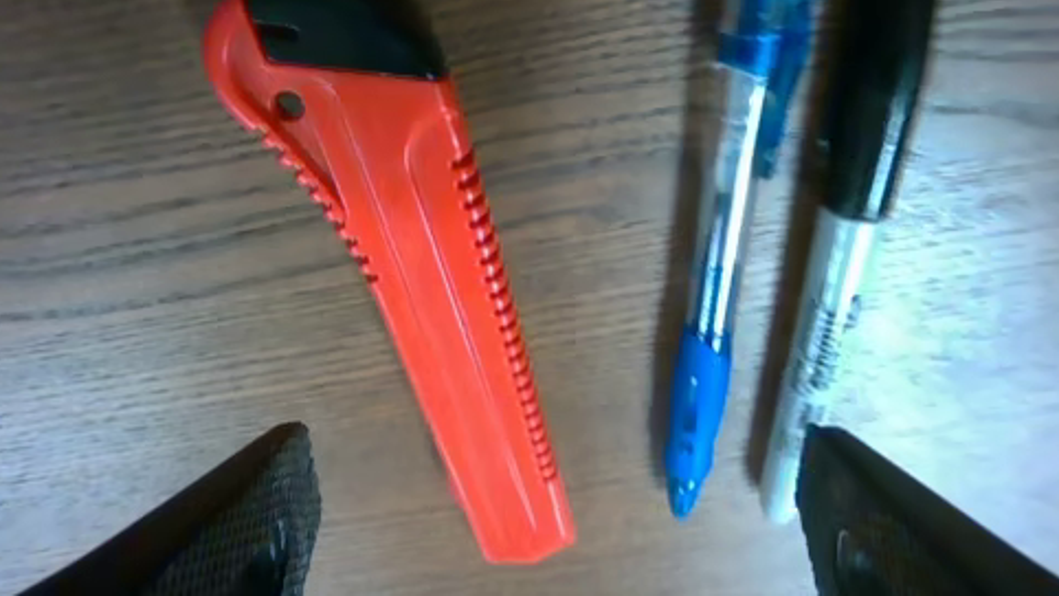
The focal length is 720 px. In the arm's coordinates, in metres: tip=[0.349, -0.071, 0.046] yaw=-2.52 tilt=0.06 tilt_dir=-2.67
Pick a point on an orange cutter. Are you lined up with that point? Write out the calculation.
Orange cutter: pixel (328, 80)
Spot straight below the gripper: (547, 249)
Offset right in the image ≈ -0.036 m
Offset up in the image ≈ 0.041 m
Image right, in the arm's axes = (cos(yaw), sin(yaw)) = (cos(-2.52), sin(-2.52)) = (-0.813, -0.582)
Image up, in the arm's axes = (-sin(yaw), cos(yaw)) = (0.582, -0.813)
Move = offset right × image right + offset up × image up = -0.036 × (-0.813, -0.582) + 0.041 × (0.582, -0.813) = (0.053, -0.012) m
New position = tip + move = (0.349, -0.071) + (0.053, -0.012) = (0.402, -0.083) m
Distance to move = √(0.053² + (-0.012)²) = 0.054 m
Lined up (within 0.02 m)? 0.054 ≥ 0.02, so no
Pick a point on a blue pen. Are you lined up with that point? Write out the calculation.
Blue pen: pixel (767, 23)
Spot straight below the gripper: (547, 249)
Offset right in the image ≈ 0.037 m
Offset up in the image ≈ 0.048 m
Image right, in the arm's axes = (cos(yaw), sin(yaw)) = (cos(-2.52), sin(-2.52)) = (-0.813, -0.582)
Image up, in the arm's axes = (-sin(yaw), cos(yaw)) = (0.582, -0.813)
Move = offset right × image right + offset up × image up = 0.037 × (-0.813, -0.582) + 0.048 × (0.582, -0.813) = (-0.002, -0.061) m
New position = tip + move = (0.349, -0.071) + (-0.002, -0.061) = (0.347, -0.132) m
Distance to move = √((-0.002)² + (-0.061)²) = 0.061 m
Lined up (within 0.02 m)? 0.061 ≥ 0.02, so no
